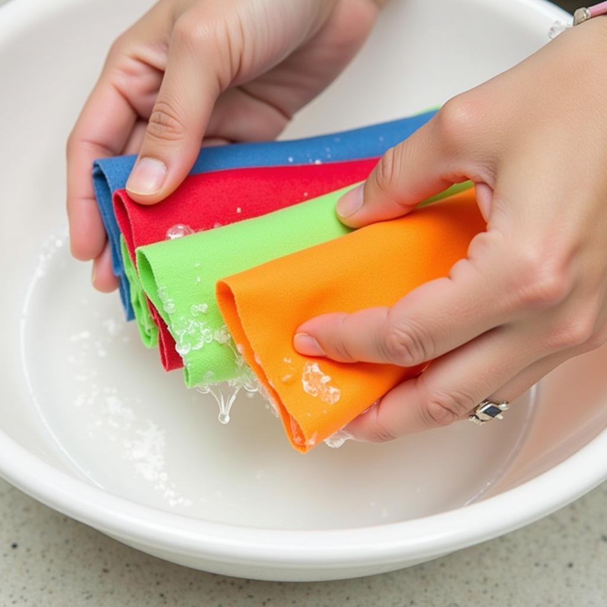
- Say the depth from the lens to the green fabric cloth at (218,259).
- 41.9 centimetres
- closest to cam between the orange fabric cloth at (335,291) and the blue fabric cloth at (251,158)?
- The orange fabric cloth
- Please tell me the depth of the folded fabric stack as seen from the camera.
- 40.0 centimetres
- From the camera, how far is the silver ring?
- 41.8 centimetres
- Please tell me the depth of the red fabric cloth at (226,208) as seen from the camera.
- 45.7 centimetres
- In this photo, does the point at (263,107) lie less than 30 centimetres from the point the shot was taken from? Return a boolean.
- False
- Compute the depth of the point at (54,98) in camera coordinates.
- 56.9 centimetres
